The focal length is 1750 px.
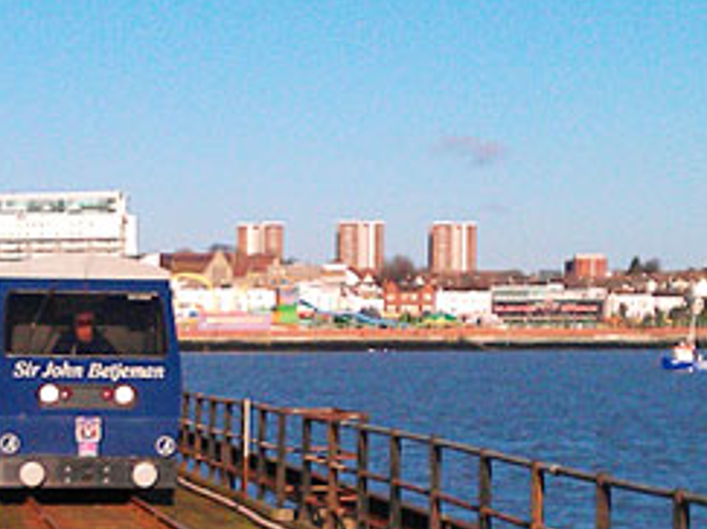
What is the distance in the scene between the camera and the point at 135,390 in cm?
2104

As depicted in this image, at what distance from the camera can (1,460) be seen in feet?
67.8

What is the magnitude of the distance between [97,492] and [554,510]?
19.6 m

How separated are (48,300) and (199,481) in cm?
532

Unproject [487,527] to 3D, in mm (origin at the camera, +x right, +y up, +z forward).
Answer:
(1099, -2178, 14556)

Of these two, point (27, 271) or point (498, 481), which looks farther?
point (498, 481)

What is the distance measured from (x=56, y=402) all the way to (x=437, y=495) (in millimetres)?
6581

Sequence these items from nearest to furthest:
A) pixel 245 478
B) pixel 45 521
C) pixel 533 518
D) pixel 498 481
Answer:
pixel 533 518, pixel 45 521, pixel 245 478, pixel 498 481

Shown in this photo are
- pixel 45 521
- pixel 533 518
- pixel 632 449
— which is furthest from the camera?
pixel 632 449

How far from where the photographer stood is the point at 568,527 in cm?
3714

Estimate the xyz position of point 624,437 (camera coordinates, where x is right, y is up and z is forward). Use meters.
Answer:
(11.04, -7.12, 72.89)

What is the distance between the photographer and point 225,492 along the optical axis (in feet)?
78.1

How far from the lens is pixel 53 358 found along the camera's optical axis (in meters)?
20.9

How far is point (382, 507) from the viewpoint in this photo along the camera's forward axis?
24.7 meters

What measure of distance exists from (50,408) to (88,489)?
111 inches

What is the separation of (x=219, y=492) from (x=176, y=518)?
3732 millimetres

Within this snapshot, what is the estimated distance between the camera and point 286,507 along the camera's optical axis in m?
22.0

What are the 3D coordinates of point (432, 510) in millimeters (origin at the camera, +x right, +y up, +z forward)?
(722, -2280, 16277)

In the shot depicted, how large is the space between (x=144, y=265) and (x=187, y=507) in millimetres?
3101

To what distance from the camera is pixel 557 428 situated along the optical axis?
77968 mm

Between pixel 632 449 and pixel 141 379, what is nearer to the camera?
pixel 141 379

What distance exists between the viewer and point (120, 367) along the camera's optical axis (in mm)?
21005

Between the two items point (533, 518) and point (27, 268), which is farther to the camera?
point (27, 268)
